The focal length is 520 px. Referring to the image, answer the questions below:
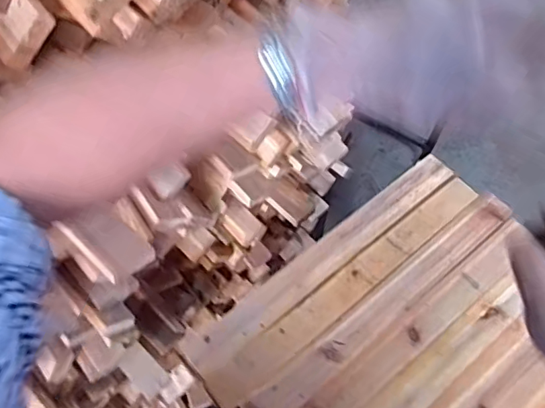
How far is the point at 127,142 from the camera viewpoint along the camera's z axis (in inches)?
10.80

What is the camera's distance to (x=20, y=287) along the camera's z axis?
25.5 centimetres

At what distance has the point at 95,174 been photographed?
271mm

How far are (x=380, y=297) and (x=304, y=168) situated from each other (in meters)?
0.36

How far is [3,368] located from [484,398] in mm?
603

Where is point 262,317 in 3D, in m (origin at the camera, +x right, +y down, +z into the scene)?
(-0.014, 0.155, 0.707)

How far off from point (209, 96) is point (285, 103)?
0.05m

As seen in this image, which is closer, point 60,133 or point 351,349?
point 60,133

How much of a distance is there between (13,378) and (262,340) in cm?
47.8

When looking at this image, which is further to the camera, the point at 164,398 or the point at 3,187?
the point at 164,398

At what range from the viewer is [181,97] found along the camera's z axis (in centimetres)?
27.9

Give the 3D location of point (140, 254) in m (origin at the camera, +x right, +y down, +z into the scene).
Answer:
(-0.139, 0.053, 0.549)

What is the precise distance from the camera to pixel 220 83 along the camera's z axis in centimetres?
28.5

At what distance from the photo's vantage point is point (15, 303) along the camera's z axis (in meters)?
0.25

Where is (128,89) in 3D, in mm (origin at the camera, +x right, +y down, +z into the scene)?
(-73, -58, 265)

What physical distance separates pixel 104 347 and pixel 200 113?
0.65 m

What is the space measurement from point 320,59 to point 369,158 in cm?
204.6

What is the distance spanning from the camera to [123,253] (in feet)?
1.79

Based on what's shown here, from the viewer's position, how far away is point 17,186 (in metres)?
0.25

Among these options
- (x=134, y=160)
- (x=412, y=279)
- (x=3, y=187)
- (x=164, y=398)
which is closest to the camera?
(x=3, y=187)

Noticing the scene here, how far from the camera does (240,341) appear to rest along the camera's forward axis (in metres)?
0.69

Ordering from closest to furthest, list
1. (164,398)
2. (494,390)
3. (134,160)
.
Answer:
1. (134,160)
2. (494,390)
3. (164,398)

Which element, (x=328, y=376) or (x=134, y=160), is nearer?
(x=134, y=160)
